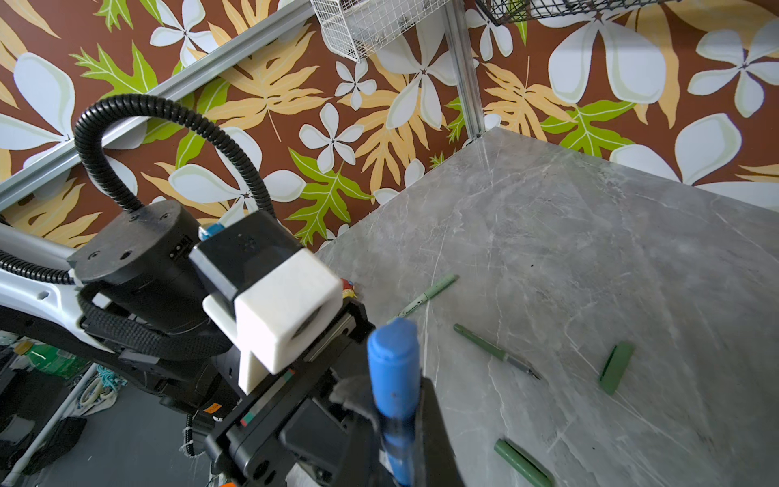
Does the dark green cap at (615, 366) sit sideways between the blue cap at (394, 366) and the image's right edge? -> yes
To reach the pale green pen at (425, 295) starting at the dark green cap at (615, 366), which would be the wrong way to move in the image, left or right? -> right
If both were the same real size, which would look bigger in the photo: the dark green pen at (493, 350) or the blue cap at (394, 366)? -> the blue cap
